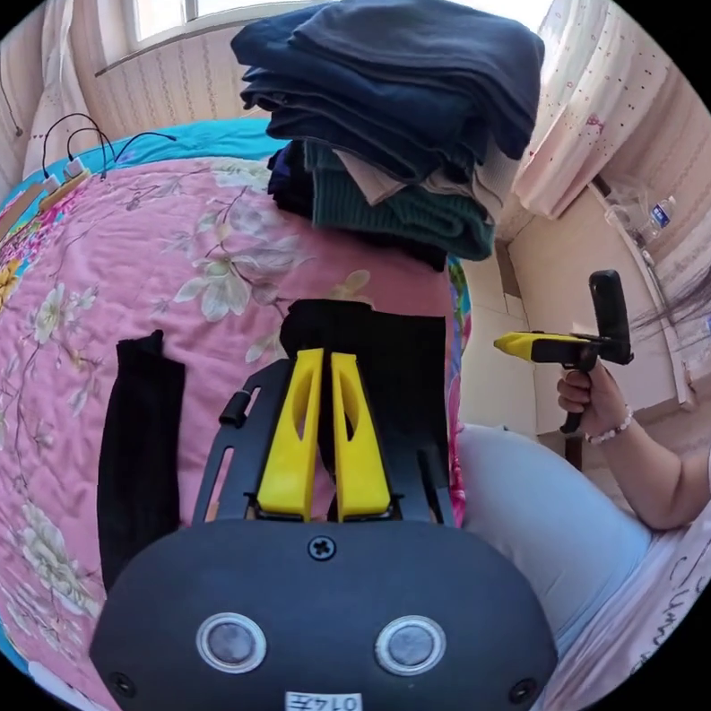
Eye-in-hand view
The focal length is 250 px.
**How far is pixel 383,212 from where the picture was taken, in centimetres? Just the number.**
28.7

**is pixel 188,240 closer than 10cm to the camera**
no

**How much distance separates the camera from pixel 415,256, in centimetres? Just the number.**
35.3

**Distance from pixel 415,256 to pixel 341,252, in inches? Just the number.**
4.3

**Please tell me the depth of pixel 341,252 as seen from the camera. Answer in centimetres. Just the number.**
33.7

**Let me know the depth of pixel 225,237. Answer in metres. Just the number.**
0.318

